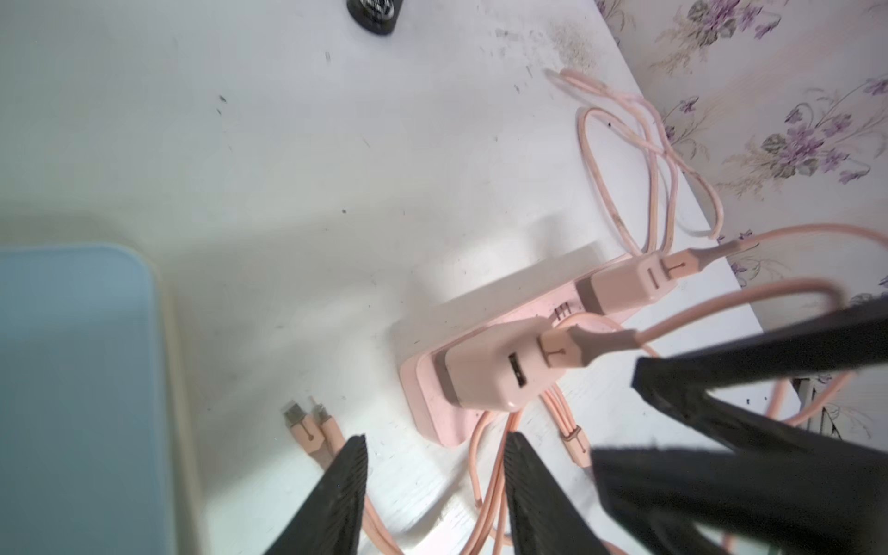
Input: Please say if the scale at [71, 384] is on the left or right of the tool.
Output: left
